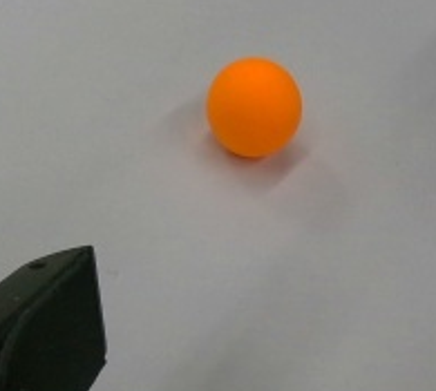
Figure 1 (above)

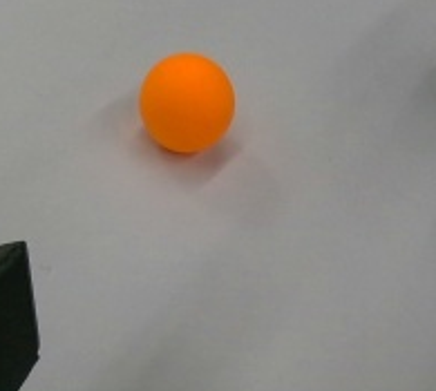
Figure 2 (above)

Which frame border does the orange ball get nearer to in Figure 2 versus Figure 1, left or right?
left
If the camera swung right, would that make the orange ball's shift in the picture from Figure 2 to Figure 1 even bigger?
no
